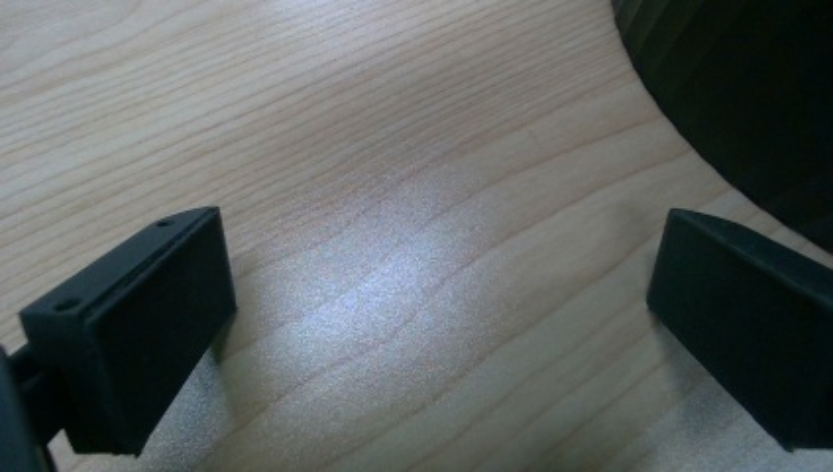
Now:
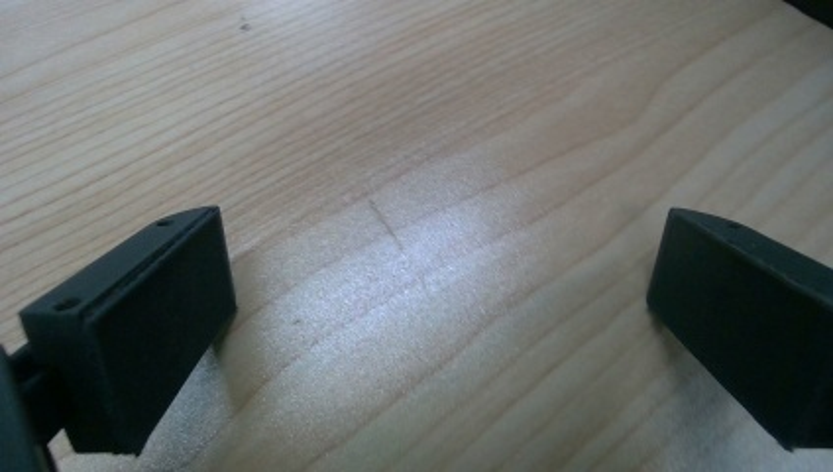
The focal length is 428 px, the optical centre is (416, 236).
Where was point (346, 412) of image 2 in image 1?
[523, 306]
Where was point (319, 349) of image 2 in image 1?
[494, 252]
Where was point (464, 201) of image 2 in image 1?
[613, 135]
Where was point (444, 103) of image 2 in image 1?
[586, 50]
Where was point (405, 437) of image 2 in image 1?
[579, 330]
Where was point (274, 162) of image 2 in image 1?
[436, 93]
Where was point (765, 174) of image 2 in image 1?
out of view
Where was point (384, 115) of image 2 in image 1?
[532, 58]
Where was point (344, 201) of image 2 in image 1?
[504, 129]
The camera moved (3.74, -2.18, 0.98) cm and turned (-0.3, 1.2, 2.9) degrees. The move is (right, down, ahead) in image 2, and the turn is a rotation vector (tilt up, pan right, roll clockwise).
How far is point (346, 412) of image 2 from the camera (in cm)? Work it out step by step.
Same point in image 1: (523, 306)
Lens distortion: small
Without the rotation = (523, 306) rotated by (0.3, -1.2, -2.9) degrees = (517, 298)
Parallax in x = 517 − 346 = 171 px
Pixels from centre = 517 − 416 = 101 px
Depth = (focal length × move right − pixels from centre × move ahead) / parallax = (428 × 3.74 − 101 × 0.98) / 171 = (1600.72 − 98.98) / 171 = 1501.74 / 171 = 8.8 cm
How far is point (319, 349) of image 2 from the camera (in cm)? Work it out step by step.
Same point in image 1: (494, 252)
Lens distortion: small
Without the rotation = (494, 252) rotated by (0.3, -1.2, -2.9) degrees = (485, 246)
Parallax in x = 485 − 319 = 166 px
Pixels from centre = 485 − 416 = 69 px
Depth = (focal length × move right − pixels from centre × move ahead) / parallax = (428 × 3.74 − 69 × 0.98) / 166 = (1600.72 − 67.62) / 166 = 1533.1 / 166 = 9.2 cm
